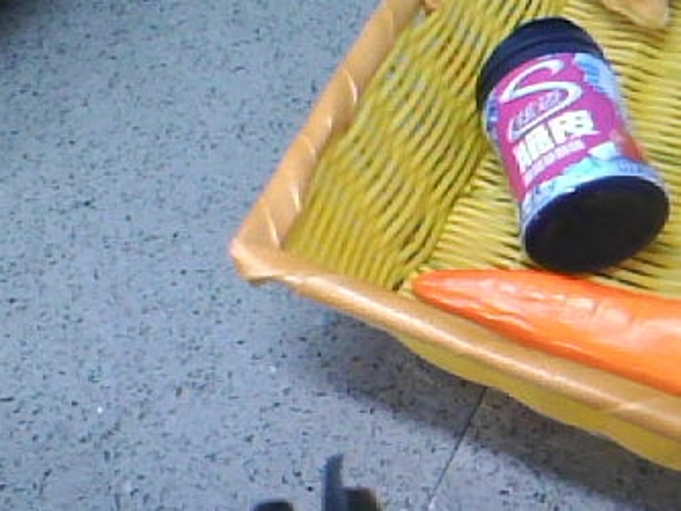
- If this photo were cropped to just its left half, would most of the carrot at [665, 346] survive the crop?
= no
- If a marble started at the carrot at [665, 346] and rolled straight toward the left edge of the photo, would it cross the photo's centre line?
= yes
